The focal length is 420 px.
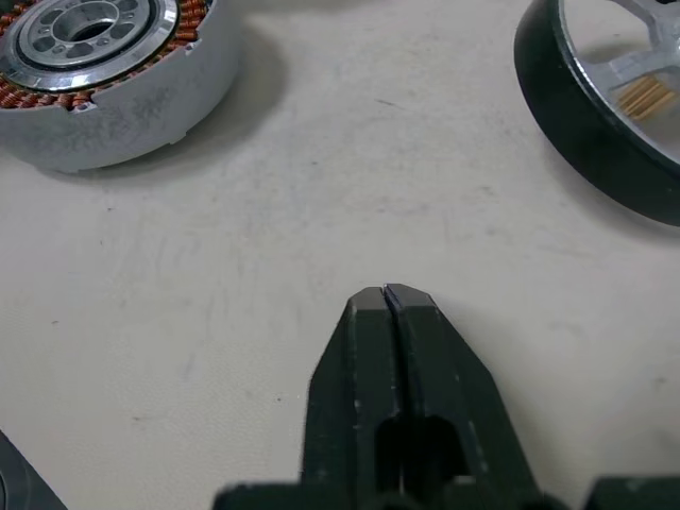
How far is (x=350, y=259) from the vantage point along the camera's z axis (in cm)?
12.1

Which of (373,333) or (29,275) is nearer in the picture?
(373,333)

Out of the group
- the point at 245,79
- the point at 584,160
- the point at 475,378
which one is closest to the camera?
the point at 475,378

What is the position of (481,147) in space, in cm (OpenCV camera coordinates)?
(4.8, -3.6, 13.6)

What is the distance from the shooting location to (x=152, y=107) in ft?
0.408

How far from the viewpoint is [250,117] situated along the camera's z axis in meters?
0.148

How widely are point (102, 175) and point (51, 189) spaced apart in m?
0.018

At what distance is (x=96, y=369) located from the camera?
0.363 feet

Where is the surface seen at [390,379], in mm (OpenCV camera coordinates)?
(9, 19, 64)

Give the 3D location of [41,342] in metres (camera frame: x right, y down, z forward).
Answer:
(-0.082, 0.024, 0.115)

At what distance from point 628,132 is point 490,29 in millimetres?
94

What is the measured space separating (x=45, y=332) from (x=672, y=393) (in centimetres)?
16.2

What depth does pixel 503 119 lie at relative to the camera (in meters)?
0.142

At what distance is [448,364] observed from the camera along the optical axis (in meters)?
0.067

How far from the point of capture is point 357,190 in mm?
132

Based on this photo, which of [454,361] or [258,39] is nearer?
[454,361]

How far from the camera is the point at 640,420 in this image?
9.4 cm

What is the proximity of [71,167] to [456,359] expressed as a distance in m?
0.130

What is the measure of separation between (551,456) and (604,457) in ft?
0.035

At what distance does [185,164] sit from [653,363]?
0.146 meters

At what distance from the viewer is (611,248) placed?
0.383 ft

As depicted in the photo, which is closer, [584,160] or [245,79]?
[584,160]

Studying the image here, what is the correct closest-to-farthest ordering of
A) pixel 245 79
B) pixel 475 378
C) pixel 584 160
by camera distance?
pixel 475 378
pixel 584 160
pixel 245 79
